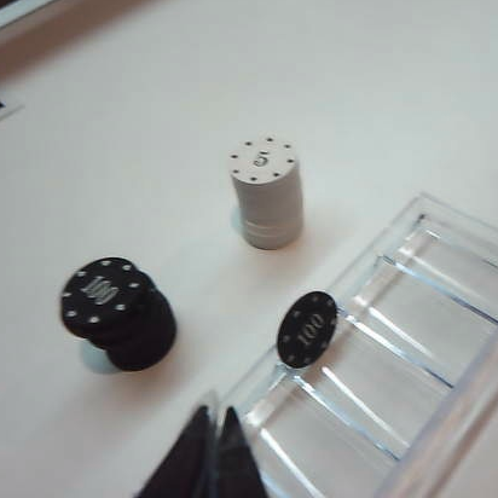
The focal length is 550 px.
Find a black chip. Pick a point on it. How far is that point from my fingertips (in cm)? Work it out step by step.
Where the fingertips would meet: pixel (214, 429), depth ≈ 9.5 cm
Black chip: pixel (307, 329), depth ≈ 25.9 cm
Forward = object depth - fingertip depth = 25.9 - 9.5 = 16.4 cm
Right of the fingertips ≈ 2.8 cm
Down from the fingertips ≈ 1.9 cm
Distance = √(forward² + right² + down²) = √(16.4² + 2.8² + 1.9²) = 16.7 cm
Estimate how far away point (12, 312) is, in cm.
32.3
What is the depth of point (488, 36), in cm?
43.3
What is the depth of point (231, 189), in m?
0.364
